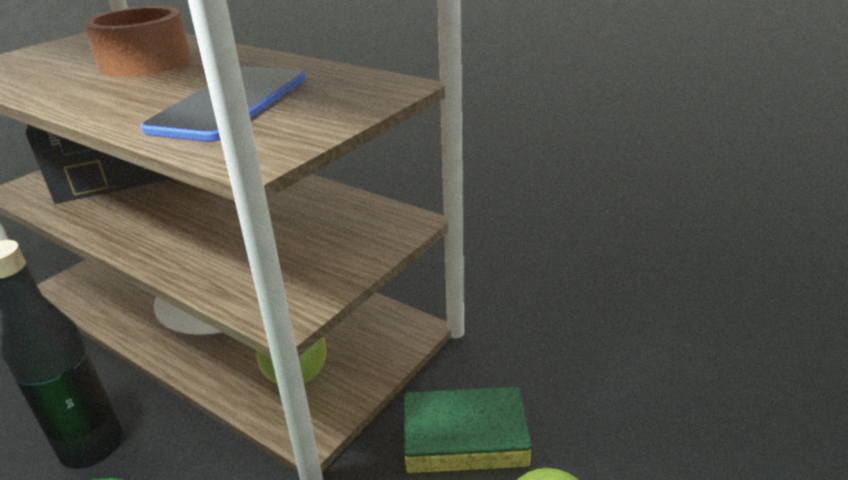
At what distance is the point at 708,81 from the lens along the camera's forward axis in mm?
1424

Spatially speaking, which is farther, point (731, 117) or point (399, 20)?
point (399, 20)

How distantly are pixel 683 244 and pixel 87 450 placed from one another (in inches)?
29.94

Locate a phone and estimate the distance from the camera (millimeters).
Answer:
(200, 112), 524 millimeters

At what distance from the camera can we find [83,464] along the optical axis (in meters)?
0.603

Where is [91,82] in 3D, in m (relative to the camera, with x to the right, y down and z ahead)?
(-0.331, -0.157, 0.630)

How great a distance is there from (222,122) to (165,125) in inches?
5.85

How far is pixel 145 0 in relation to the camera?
7.998ft

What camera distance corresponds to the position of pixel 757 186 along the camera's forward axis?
1.011 m

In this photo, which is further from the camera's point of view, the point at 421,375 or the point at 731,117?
the point at 731,117

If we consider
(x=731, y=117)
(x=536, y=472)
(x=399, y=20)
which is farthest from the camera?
(x=399, y=20)

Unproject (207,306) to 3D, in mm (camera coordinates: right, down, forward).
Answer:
(-189, 58, 554)

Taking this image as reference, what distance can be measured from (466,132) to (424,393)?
716mm

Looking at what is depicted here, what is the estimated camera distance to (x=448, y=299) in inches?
28.03

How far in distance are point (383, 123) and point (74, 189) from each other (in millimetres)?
425

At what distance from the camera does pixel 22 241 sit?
0.964m

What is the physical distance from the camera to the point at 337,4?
223.9cm

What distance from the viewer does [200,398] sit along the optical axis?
2.165 feet
